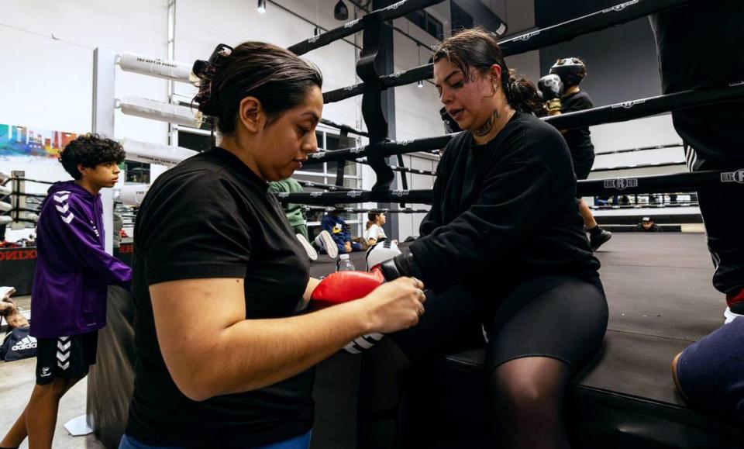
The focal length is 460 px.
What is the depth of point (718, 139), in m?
1.555
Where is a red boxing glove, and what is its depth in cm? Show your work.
Position in the image: (345, 287)
Edge pixels: (310, 298), (383, 276)
Apparent size = sqrt((383 - 310)^2 + (298 - 276)^2) = 76 px
Physical size ≈ 21.8 cm
Depth = focal length * physical size / apparent size = 460 * 21.8 / 76 = 131.9 cm
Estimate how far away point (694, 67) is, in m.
1.552
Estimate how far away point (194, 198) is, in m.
1.040
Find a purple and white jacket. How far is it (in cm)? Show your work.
Position in the image: (72, 264)
Edge pixels: (69, 334), (74, 182)
Apparent size = sqrt((74 - 69)^2 + (334 - 182)^2) = 152 px
Physical size ≈ 71.5 cm
Depth = focal length * physical size / apparent size = 460 * 71.5 / 152 = 216.4 cm
